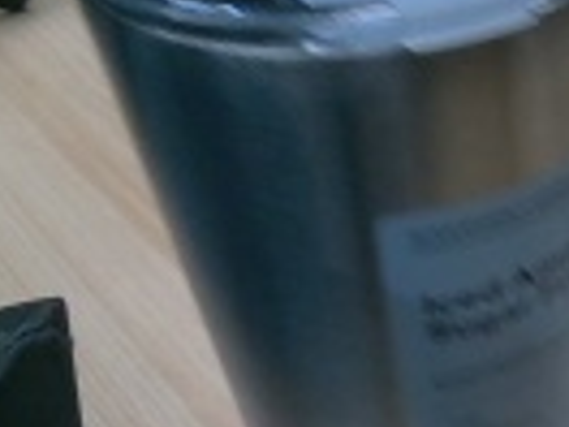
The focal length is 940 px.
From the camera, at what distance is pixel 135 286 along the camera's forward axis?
316mm

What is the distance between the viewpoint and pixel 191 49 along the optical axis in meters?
0.114

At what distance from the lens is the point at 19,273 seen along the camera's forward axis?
0.331 meters

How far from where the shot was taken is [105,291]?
31.8 cm

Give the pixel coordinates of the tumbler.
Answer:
[403, 191]

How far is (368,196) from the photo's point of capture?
0.123m
